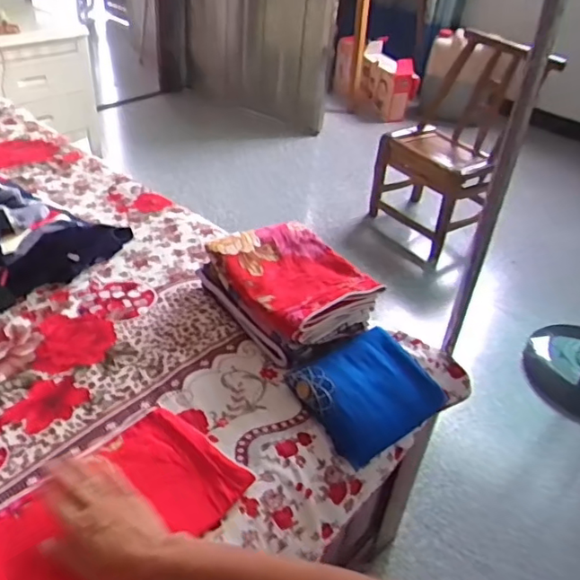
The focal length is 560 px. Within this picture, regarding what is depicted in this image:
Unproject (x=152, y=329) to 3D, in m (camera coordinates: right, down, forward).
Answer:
(-0.193, 0.055, 0.789)

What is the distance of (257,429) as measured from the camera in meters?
0.658

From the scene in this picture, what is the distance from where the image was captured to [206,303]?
2.765ft

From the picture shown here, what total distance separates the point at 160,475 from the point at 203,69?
2243 millimetres

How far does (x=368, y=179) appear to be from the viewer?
1.993m

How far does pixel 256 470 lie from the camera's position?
2.033ft

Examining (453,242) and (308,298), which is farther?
(453,242)

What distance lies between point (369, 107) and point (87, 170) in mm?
1637

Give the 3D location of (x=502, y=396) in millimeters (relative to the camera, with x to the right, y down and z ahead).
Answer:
(499, 250, 1323)

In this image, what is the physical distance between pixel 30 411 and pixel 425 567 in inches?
29.94

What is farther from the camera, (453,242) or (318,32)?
(318,32)

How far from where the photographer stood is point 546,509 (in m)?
1.115

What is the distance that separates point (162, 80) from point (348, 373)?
222.8cm

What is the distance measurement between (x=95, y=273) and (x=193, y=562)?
554mm

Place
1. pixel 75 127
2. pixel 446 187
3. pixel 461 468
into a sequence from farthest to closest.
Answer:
pixel 75 127 > pixel 446 187 > pixel 461 468

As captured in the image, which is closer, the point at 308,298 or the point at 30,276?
the point at 308,298

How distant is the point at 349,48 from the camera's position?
2.450 metres

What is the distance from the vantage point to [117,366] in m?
0.730

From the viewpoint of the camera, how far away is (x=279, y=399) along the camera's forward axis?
0.699m

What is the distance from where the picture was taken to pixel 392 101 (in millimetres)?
2398

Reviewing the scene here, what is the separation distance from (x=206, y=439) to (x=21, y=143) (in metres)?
0.896

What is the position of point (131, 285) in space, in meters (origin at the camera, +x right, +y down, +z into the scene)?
(-0.245, -0.006, 0.869)

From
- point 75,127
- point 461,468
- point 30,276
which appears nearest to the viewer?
point 30,276
